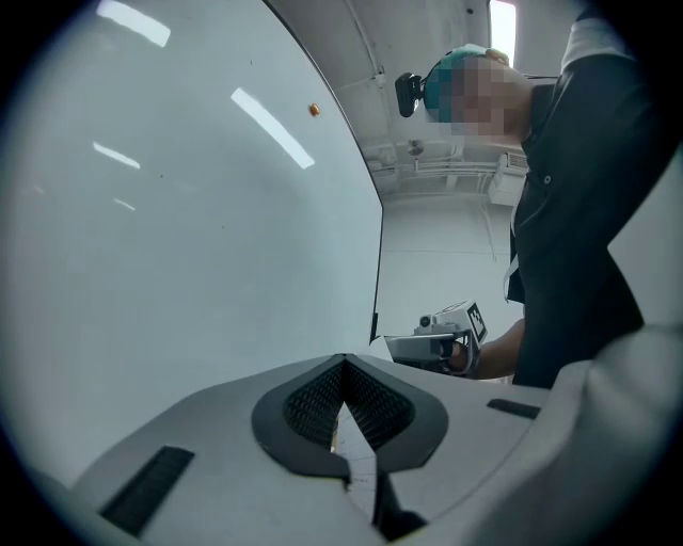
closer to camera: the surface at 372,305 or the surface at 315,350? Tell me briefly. That would be the surface at 315,350.
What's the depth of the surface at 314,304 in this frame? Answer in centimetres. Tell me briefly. Somewhere near 30.3 centimetres.
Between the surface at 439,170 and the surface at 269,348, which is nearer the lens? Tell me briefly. Looks like the surface at 269,348.
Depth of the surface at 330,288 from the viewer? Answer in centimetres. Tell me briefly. The camera is 35.6 centimetres from the surface at 330,288.
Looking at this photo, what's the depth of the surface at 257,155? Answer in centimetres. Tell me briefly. Roughly 17.3 centimetres from the viewpoint.
